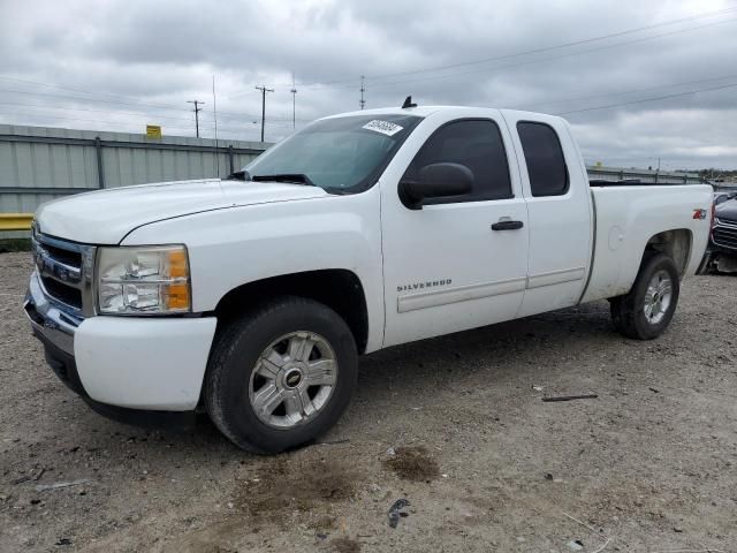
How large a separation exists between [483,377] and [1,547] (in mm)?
3183

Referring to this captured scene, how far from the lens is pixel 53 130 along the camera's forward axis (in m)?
13.5

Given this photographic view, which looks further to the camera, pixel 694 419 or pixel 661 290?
pixel 661 290

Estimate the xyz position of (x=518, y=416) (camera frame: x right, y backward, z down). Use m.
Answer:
(0.94, -3.98, 0.87)

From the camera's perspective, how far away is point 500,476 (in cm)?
320

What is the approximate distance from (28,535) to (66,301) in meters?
1.07

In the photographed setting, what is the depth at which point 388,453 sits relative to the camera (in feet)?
11.2

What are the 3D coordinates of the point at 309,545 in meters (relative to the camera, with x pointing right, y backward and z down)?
(-0.24, -2.58, 1.09)

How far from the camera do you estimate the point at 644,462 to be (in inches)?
133

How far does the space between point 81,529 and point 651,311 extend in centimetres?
492

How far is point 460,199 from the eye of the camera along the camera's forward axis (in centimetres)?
399

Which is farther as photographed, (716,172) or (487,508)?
(716,172)

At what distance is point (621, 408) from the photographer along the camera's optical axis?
414 centimetres

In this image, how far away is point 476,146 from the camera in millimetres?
4230

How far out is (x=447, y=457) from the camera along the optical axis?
3.38 meters

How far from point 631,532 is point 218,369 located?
1.98 meters

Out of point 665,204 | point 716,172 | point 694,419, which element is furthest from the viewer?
point 716,172

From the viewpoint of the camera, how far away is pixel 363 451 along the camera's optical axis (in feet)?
11.3

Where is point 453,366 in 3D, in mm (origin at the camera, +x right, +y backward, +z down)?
(656, -4938, 701)

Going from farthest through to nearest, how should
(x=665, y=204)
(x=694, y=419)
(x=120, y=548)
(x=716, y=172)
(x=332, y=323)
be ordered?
(x=716, y=172)
(x=665, y=204)
(x=694, y=419)
(x=332, y=323)
(x=120, y=548)

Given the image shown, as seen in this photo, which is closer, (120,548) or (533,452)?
(120,548)

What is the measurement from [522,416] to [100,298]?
256 centimetres

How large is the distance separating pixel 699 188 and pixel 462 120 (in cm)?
315
